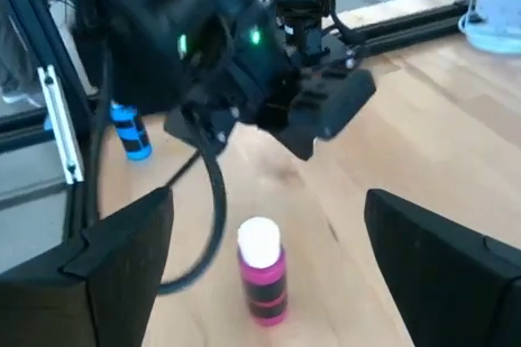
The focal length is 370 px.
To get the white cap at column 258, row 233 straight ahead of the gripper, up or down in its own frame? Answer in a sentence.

In the gripper's frame, the vertical direction toward the white cap at column 258, row 233 is down.

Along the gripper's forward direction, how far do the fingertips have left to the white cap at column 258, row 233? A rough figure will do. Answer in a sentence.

Only counting the approach direction, the white cap at column 258, row 233 is forward of the fingertip plane by 0.11 metres.

